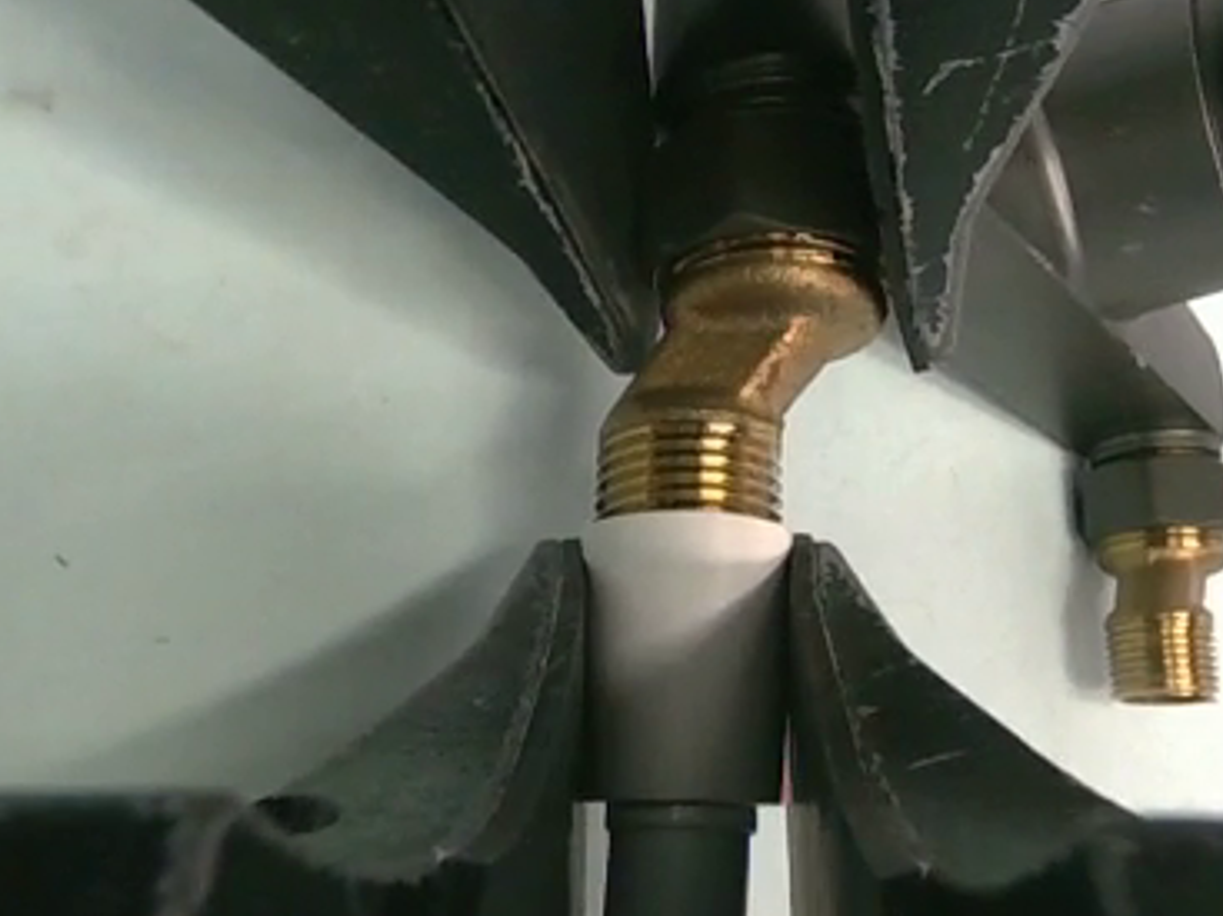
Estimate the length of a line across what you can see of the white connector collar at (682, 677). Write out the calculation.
Actual span ~ 2.8 cm
Opposite edges: (679, 802), (687, 509)
Apparent span = sqrt((687 - 679)**2 + (802 - 509)**2) = 293 px
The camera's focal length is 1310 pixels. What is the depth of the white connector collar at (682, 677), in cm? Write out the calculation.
Distance from the camera = focal length * actual span / apparent span = 1310 * 2.8 / 293 = 12.5 cm
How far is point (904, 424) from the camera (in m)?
0.237
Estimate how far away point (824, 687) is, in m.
0.100
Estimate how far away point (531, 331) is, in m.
0.176
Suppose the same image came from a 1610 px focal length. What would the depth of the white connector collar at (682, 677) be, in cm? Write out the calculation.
Distance from the camera = focal length * actual span / apparent span = 1610 * 2.8 / 293 = 15.4 cm
